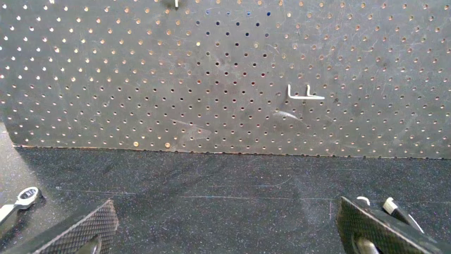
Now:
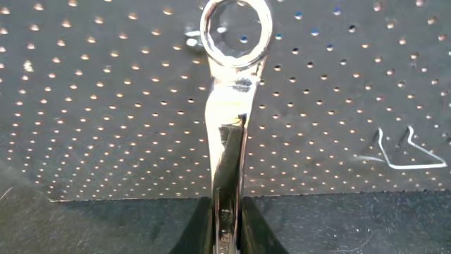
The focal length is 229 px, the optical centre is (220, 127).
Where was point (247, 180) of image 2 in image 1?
[196, 131]
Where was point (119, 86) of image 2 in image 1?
[112, 24]
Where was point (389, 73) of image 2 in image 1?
[286, 36]
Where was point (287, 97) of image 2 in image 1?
[224, 48]
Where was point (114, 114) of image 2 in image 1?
[102, 48]
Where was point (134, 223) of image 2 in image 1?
[90, 163]
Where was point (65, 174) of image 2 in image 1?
[40, 111]
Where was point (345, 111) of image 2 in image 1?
[264, 65]
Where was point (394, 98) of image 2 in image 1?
[293, 58]
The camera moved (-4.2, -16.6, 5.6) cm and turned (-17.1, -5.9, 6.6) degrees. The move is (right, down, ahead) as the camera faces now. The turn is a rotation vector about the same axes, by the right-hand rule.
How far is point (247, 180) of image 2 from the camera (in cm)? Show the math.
Match in image 1: (196, 131)
Lens distortion: small
Without the rotation = (196, 131) rotated by (17.1, 5.9, -6.6) degrees = (216, 63)
Disparity in y = 63 - 180 = -117 px
Pixels from centre = 63 - 127 = -64 px
Depth = (focal length * move down - pixels from centre * move ahead) / disparity = (229 * (-16.6) - (-64) * 5.6) / (-117) = (-3801.4 - (-358.4)) / (-117) = -3443 / (-117) = 29.4 cm
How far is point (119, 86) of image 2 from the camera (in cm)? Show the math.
Match in image 1: (112, 24)
Lens distortion: small
Without the rotation = (112, 24) rotated by (17.1, 5.9, -6.6) degrees = (105, -50)
Disparity in y = -50 - 86 = -136 px
Pixels from centre = -50 - 127 = -177 px
Depth = (focal length * move down - pixels from centre * move ahead) / disparity = (229 * (-16.6) - (-177) * 5.6) / (-136) = (-3801.4 - (-991.2)) / (-136) = -2810.2 / (-136) = 20.7 cm
